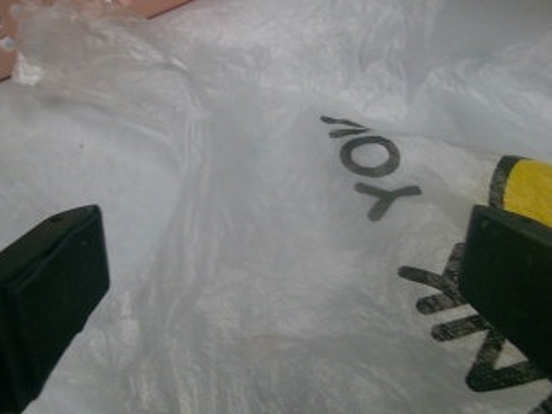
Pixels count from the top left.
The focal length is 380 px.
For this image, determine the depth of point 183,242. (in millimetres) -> 165
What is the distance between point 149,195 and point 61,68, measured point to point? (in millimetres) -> 143
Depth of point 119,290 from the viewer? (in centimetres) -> 15.3
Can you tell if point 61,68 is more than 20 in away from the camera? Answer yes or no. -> No
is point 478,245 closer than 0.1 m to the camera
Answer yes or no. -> Yes
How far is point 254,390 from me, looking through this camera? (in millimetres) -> 130
